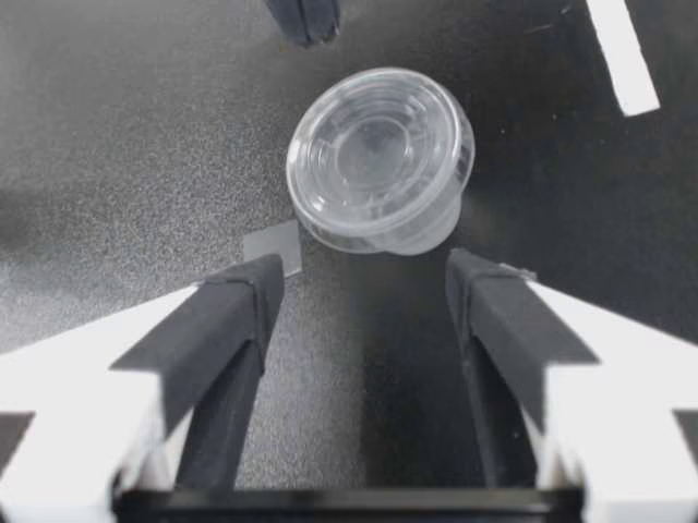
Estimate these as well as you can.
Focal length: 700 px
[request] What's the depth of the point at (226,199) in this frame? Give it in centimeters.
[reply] 20.8cm
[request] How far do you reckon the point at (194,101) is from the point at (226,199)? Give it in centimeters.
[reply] 4.3cm
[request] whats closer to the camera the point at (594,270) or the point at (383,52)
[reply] The point at (594,270)
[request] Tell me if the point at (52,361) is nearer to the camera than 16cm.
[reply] Yes
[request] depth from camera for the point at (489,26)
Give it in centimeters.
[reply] 19.7cm
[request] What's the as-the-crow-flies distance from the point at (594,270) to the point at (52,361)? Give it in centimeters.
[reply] 12.5cm
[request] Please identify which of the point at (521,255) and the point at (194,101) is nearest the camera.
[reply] The point at (521,255)
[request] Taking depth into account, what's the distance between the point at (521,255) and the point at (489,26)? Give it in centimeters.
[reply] 7.1cm
